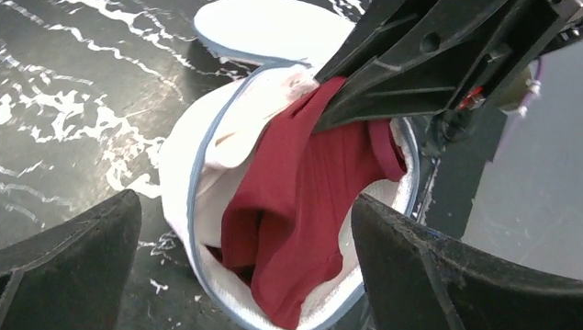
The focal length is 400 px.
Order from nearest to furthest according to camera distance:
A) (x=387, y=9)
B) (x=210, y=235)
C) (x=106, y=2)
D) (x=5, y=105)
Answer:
(x=387, y=9) → (x=210, y=235) → (x=5, y=105) → (x=106, y=2)

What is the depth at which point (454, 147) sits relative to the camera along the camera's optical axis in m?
0.450

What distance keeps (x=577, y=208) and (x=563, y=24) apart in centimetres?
42.2

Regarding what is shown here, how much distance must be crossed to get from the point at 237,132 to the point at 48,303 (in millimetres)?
136

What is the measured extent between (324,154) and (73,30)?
0.855 feet

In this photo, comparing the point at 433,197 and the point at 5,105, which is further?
the point at 433,197

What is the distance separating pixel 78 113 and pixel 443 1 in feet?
0.963

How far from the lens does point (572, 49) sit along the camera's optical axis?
538 millimetres

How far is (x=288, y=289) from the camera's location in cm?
23.5

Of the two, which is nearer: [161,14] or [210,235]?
[210,235]

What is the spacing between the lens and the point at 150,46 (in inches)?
13.93

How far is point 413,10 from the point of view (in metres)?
0.188

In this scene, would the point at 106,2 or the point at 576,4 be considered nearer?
the point at 576,4

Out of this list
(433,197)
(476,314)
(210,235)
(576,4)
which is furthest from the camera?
(433,197)

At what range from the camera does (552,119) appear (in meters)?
0.506

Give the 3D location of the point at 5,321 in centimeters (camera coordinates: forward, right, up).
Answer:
(6.3, -4.9, -2.7)

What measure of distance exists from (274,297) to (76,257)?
15.4 centimetres

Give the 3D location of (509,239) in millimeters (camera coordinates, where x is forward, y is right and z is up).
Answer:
(457, 235, -80)

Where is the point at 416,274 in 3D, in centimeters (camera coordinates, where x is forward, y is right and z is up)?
(9.5, 2.8, -2.5)

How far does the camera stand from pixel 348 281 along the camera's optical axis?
10.06 inches

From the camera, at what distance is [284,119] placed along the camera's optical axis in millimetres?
192

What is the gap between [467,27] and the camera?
162 mm

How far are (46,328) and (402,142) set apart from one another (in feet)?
0.666
